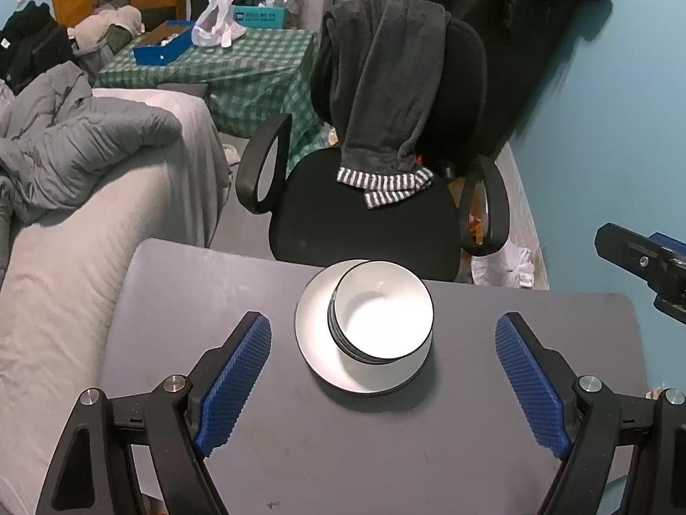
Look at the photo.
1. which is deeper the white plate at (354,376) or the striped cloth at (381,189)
striped cloth
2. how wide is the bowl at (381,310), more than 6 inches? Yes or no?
no
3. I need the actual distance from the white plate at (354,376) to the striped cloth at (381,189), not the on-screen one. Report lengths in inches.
22.9
